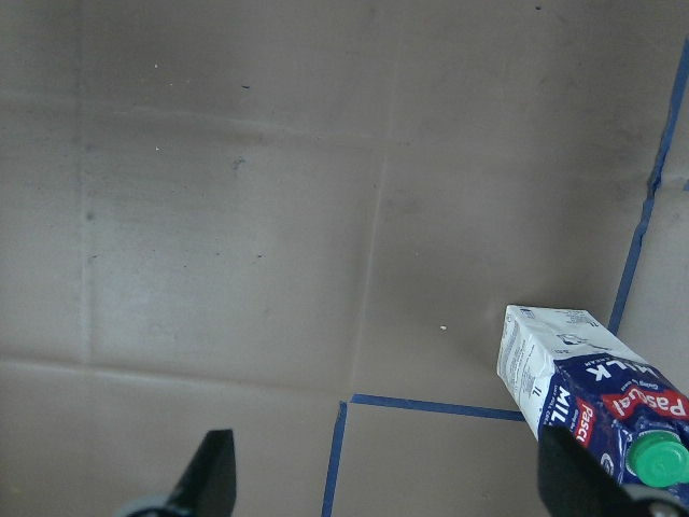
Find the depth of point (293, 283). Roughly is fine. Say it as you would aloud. Forty-four centimetres.
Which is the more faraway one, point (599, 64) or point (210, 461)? Point (599, 64).
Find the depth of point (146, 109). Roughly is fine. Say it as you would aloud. Forty-one centimetres.
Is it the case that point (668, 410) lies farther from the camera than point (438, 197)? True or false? False.
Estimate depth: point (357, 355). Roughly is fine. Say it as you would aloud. Forty-six centimetres.
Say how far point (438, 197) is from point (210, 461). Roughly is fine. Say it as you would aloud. Thirty-four centimetres.
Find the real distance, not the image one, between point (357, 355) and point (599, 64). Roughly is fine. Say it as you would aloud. Thirty-two centimetres.
